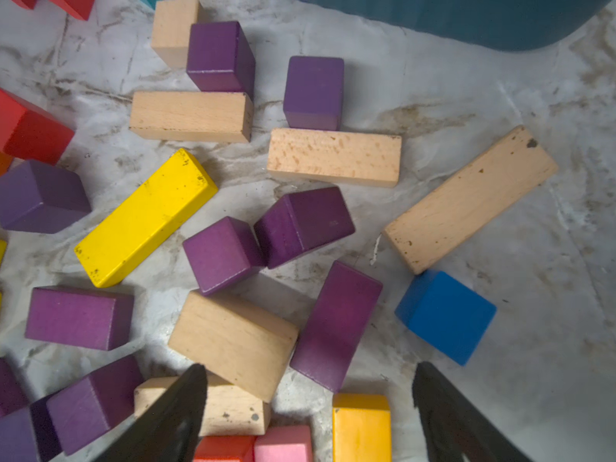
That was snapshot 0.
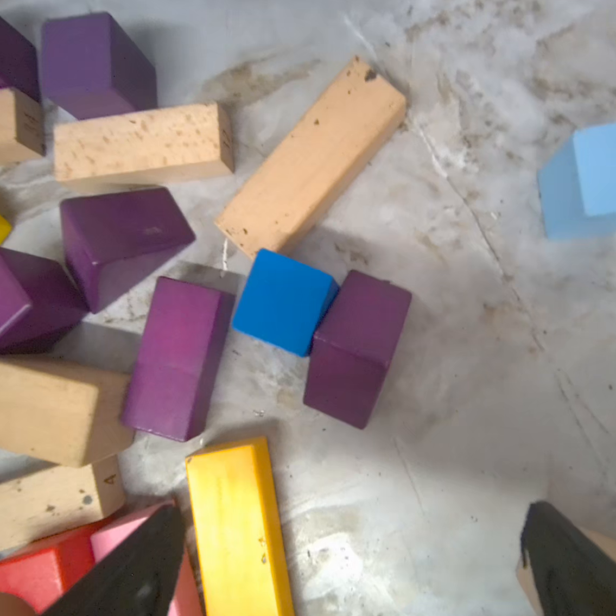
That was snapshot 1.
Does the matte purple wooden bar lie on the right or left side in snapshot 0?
Left
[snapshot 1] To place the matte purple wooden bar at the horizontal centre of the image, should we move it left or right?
Right
